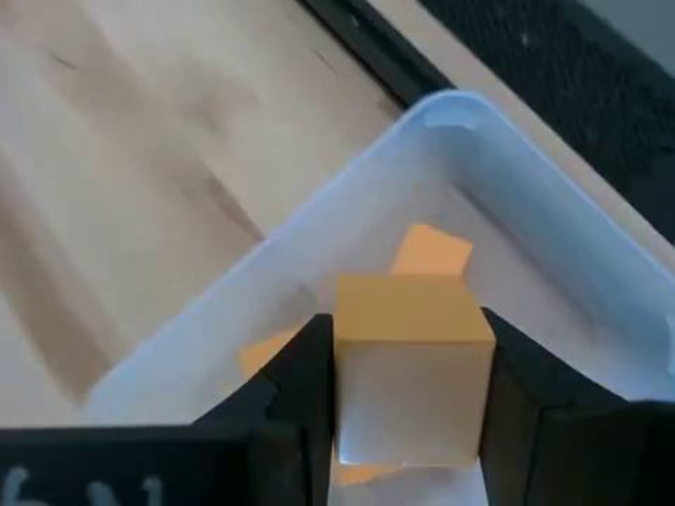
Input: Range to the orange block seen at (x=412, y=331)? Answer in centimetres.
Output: Around 8.5 cm.
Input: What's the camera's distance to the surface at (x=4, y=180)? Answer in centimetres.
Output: 26.6 cm or so.
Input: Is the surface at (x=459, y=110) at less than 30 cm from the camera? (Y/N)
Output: Y
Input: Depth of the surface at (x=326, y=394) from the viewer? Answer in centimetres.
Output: 8.4 cm.
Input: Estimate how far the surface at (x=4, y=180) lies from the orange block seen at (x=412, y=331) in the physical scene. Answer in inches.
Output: That's roughly 11.1 in.
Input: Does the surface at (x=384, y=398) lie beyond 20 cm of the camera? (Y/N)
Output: N
